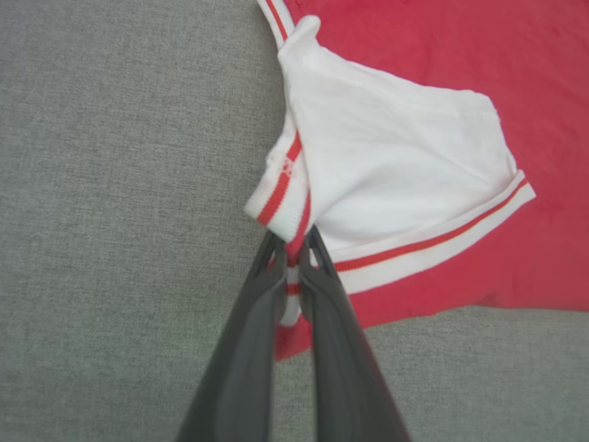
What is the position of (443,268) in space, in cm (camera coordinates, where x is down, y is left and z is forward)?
(2.5, -7.8, 15.9)

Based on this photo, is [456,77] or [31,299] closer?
[31,299]

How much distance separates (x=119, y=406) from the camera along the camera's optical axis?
0.420 ft

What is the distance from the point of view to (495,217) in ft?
0.536

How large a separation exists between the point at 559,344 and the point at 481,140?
0.123 m

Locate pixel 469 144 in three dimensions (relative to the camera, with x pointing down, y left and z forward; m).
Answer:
(-0.042, -0.097, 0.167)

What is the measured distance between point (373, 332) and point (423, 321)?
0.028m

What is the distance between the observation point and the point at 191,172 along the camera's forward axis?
0.477 feet

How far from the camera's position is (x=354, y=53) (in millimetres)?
172

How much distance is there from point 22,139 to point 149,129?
6.0 cm

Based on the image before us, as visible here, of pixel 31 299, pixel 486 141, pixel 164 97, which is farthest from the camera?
pixel 486 141

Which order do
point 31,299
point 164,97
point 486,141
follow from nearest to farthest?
point 31,299 → point 164,97 → point 486,141

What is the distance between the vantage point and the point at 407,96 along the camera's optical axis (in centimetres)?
16.3

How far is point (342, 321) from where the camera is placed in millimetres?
69

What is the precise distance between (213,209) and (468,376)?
156 mm

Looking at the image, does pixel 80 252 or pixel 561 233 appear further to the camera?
pixel 561 233

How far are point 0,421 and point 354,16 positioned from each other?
0.896 feet

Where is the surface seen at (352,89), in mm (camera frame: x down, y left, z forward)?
(-67, -29, 151)

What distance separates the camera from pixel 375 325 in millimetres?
152

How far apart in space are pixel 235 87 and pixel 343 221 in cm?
9.3

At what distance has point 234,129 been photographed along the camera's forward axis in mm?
153

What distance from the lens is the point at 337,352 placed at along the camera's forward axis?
0.063 meters
